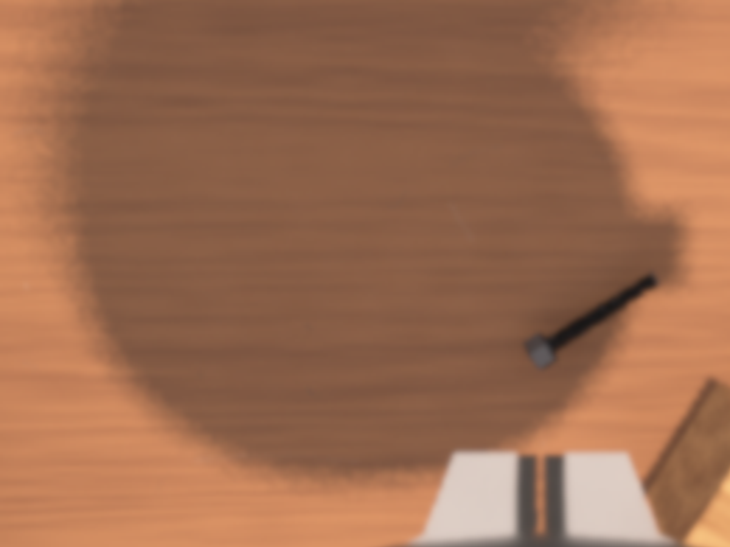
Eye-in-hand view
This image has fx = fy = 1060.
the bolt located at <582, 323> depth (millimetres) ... 203
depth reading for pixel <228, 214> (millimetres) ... 208
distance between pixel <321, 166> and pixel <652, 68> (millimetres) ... 65
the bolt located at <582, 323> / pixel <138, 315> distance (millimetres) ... 86
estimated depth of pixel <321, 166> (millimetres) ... 204
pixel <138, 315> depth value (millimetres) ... 216
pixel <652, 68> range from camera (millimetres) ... 191
